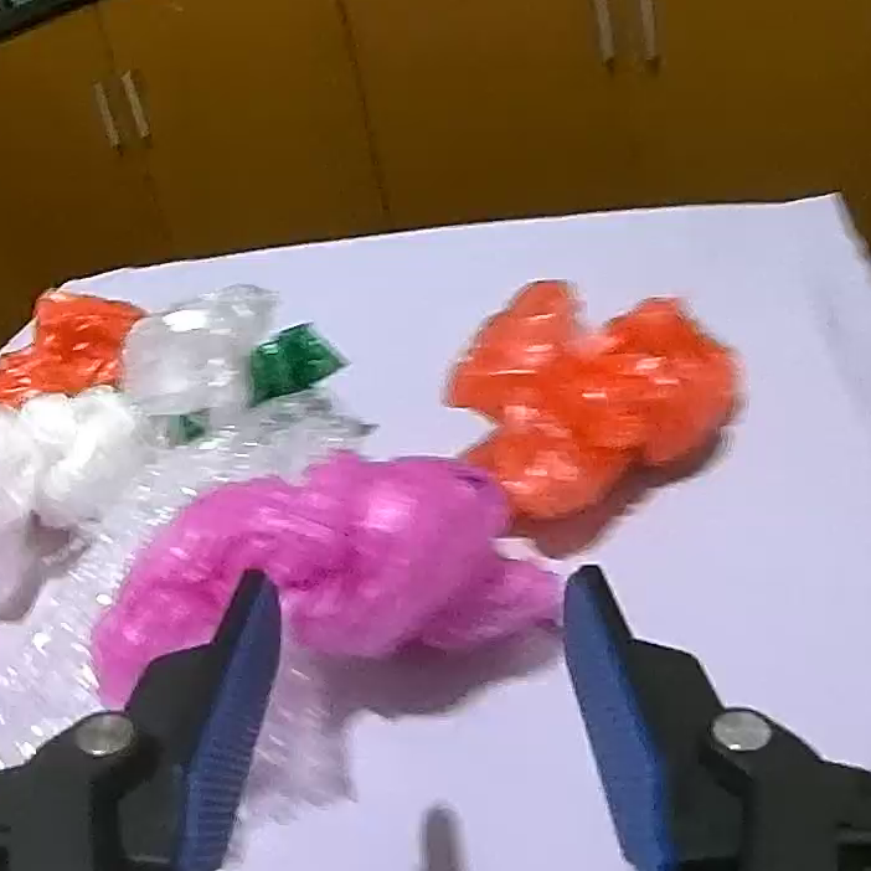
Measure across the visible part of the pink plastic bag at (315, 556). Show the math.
Real size ≈ 4.6 cm
Endpoints: (304, 480), (331, 654)
Size in pixels = √((331 - 304)² + (654 - 480)²) = 176 px
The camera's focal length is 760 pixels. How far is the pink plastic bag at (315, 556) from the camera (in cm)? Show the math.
Distance = focal length · real size / size in pixels = 760 · 4.6 / 176 = 19.9 cm
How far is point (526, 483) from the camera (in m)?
0.245
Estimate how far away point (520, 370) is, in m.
0.249
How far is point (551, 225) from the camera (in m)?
0.478
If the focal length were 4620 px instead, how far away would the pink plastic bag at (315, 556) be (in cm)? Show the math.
Distance = focal length · real size / size in pixels = 4620 · 4.6 / 176 = 120.8 cm
